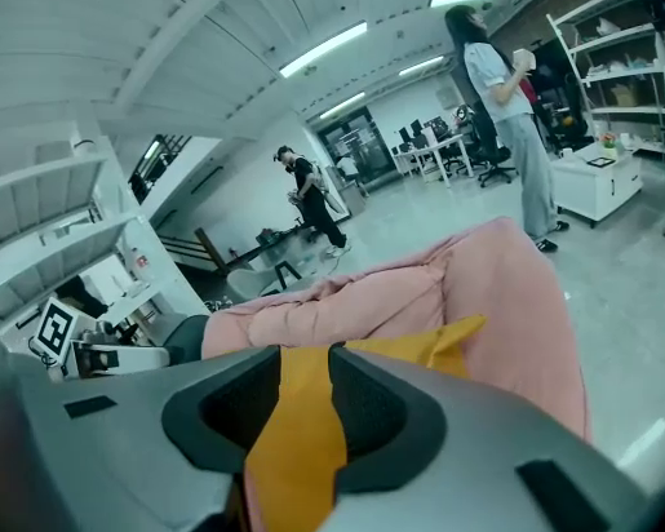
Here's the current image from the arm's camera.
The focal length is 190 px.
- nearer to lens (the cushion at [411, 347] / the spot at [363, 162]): cushion at [411, 347]
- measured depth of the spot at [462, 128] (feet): 9.3
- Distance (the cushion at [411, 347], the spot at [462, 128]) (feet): 14.5
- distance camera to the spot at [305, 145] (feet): 12.1
